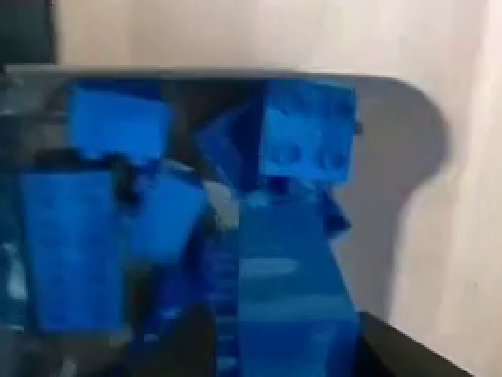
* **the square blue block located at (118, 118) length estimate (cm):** 3.1
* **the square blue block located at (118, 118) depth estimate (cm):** 19.5
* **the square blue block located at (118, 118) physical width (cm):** 2.2
